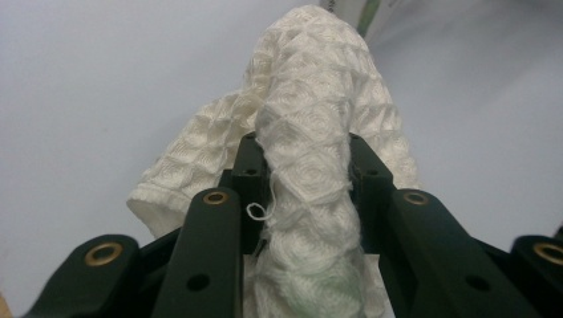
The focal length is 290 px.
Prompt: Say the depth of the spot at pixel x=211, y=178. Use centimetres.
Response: 11.5 cm

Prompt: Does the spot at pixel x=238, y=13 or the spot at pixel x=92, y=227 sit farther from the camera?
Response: The spot at pixel x=238, y=13

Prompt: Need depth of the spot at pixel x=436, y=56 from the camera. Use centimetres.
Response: 25.2 cm

